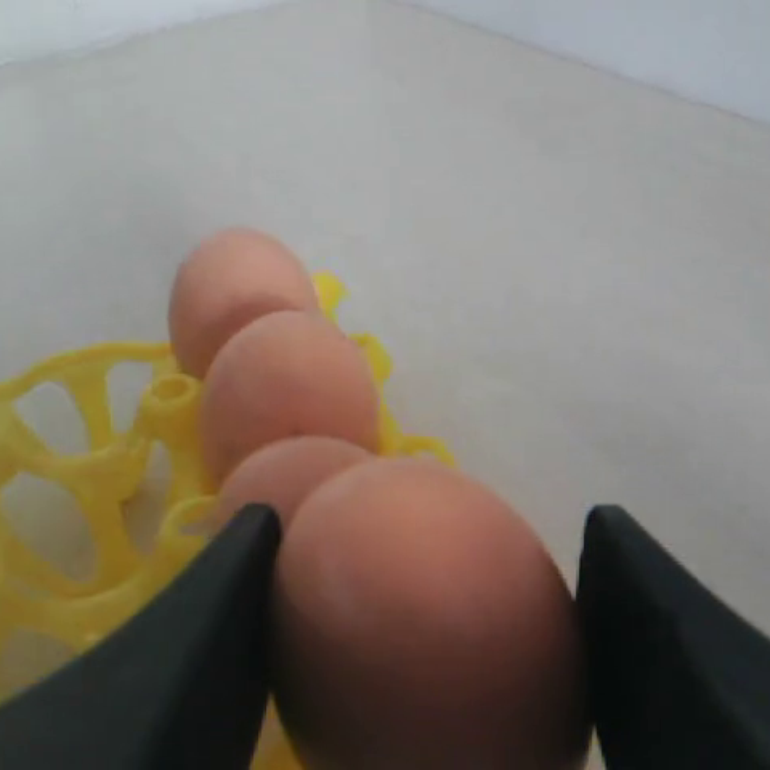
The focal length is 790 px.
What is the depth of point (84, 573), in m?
0.214
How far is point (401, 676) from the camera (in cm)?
8.9
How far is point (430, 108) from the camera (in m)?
0.473
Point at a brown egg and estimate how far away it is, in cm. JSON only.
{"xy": [429, 637], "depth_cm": 9.0}
